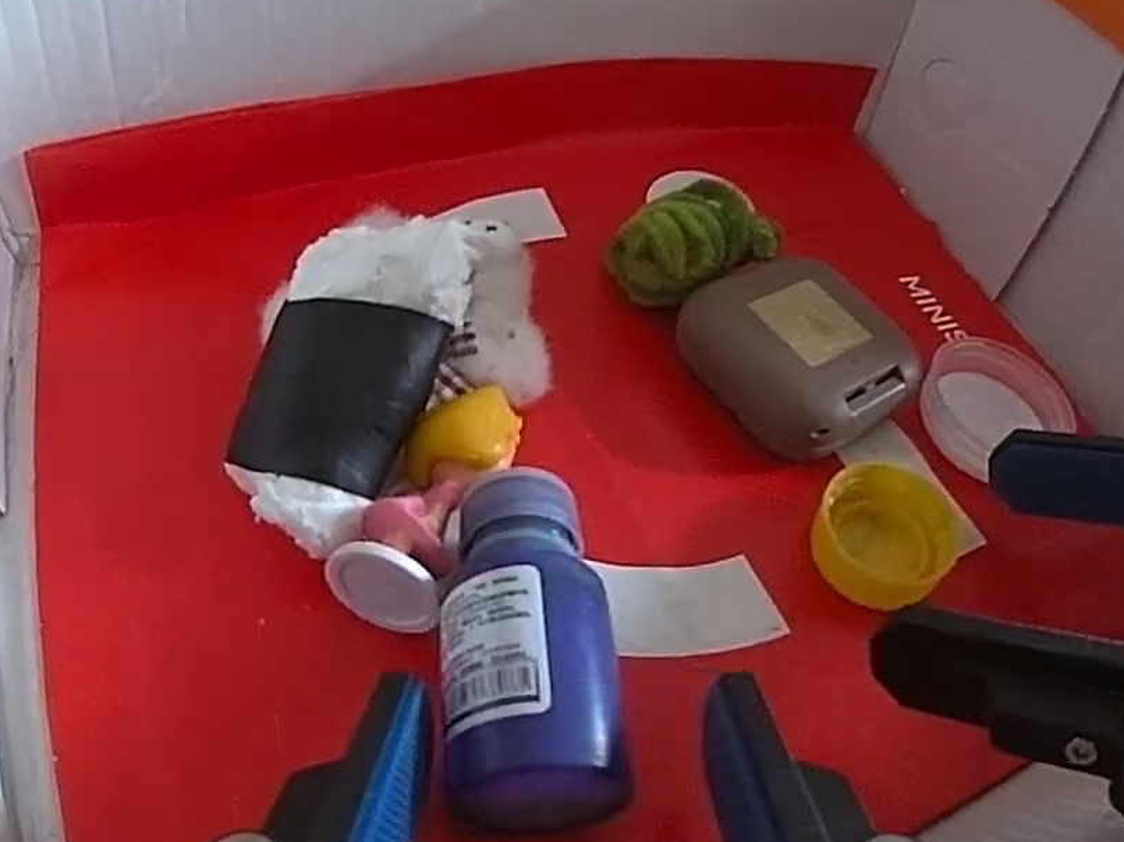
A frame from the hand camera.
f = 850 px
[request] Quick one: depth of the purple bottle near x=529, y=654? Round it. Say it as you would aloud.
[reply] Twelve centimetres
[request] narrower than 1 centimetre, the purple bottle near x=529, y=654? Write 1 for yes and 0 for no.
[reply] 0
